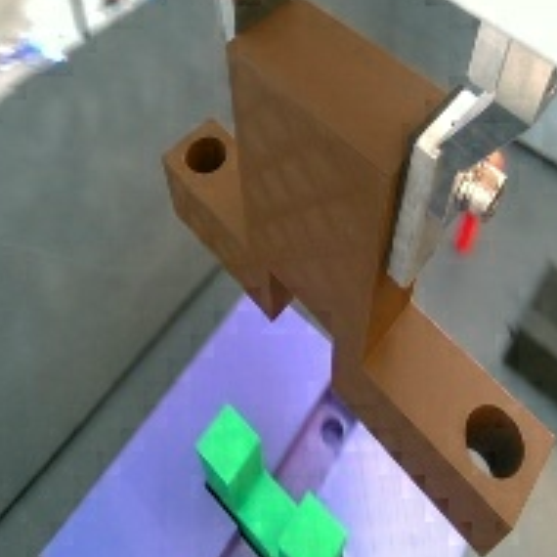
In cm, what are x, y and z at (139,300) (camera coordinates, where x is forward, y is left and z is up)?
(44.8, 13.3, -1.6)

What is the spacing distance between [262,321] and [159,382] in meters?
0.115

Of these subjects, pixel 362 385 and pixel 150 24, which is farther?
pixel 150 24

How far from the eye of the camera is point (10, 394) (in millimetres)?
387

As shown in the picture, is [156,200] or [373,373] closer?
[373,373]

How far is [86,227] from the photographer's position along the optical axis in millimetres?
418

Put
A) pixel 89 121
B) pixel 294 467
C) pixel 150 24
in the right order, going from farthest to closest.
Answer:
pixel 150 24, pixel 89 121, pixel 294 467

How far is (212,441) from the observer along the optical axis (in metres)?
0.303

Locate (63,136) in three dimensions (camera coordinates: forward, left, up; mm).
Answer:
(407, 188, 93)

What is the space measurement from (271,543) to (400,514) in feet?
0.306

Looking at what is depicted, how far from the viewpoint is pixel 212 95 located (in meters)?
0.488

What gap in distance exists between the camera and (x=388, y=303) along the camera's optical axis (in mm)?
162

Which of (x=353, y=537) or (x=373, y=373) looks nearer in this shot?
(x=373, y=373)

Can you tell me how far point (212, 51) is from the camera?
0.488 meters

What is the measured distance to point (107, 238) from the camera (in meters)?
0.429

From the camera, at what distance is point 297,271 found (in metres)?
0.175

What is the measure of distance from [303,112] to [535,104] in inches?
2.35

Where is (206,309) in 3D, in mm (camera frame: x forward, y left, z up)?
(478, 73, -24)

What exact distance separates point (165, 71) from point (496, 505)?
42.0 centimetres

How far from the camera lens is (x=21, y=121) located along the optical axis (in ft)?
1.276

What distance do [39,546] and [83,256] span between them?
0.183 m

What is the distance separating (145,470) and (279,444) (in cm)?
10.2

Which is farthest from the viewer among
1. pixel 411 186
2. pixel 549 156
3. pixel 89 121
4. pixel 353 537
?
pixel 549 156
